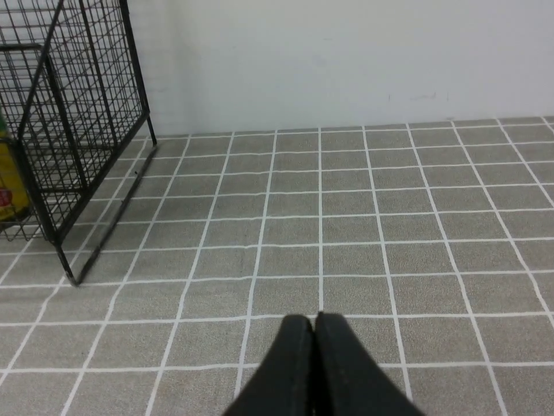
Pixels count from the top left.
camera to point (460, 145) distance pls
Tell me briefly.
Point (460, 145) is at a depth of 54.0 centimetres.
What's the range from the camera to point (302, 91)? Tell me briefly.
The scene depth at point (302, 91) is 57.2 centimetres.
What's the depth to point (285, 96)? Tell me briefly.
The camera is separated from point (285, 96) by 57.5 centimetres.
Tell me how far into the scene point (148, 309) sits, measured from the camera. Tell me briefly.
Looking through the camera, point (148, 309) is about 36.6 centimetres away.
